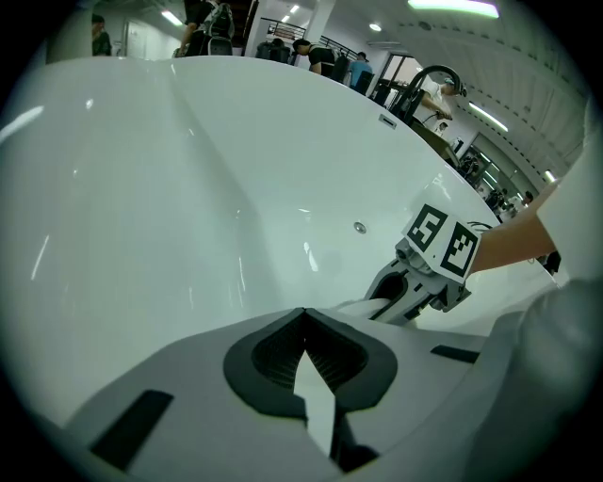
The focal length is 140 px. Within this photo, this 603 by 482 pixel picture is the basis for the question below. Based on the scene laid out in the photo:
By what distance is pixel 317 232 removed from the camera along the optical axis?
20.09 inches

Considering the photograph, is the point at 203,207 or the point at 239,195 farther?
the point at 239,195

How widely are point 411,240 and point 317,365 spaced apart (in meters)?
0.183

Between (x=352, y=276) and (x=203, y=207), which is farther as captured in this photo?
(x=352, y=276)

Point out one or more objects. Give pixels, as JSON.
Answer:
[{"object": "faucet", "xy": [438, 68]}]

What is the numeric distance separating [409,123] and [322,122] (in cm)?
162.0

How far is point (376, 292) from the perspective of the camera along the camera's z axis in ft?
0.694

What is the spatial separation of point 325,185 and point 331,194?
53 millimetres

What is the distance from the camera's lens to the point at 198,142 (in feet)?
0.858

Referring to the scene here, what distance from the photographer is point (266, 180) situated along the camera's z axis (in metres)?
0.431

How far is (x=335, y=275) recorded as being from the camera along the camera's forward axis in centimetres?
42.8

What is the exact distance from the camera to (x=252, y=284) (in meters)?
0.325

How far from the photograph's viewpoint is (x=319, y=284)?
0.393 meters

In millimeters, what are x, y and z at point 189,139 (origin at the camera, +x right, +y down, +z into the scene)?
(-272, -237, 240)

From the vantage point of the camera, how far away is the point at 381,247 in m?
0.583

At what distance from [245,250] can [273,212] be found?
189mm

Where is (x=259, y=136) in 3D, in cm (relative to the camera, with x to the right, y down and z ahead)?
(-12.6, -28.7, 33.7)
